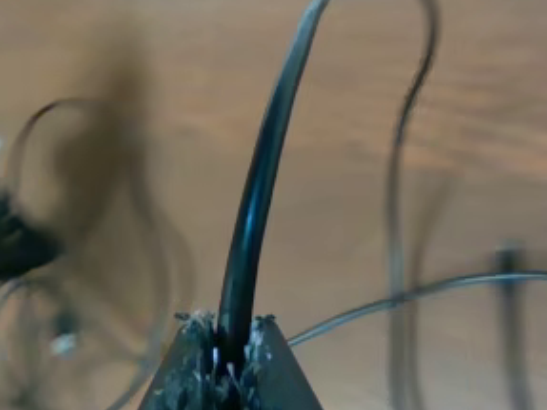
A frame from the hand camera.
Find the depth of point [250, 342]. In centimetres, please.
roughly 8.7 cm
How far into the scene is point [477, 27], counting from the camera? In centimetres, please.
roughly 42.3 cm
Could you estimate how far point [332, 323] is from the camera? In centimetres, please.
roughly 40.6 cm
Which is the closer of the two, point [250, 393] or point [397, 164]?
point [250, 393]
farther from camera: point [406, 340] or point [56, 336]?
point [56, 336]
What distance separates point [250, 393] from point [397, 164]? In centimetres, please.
roughly 35.9 cm
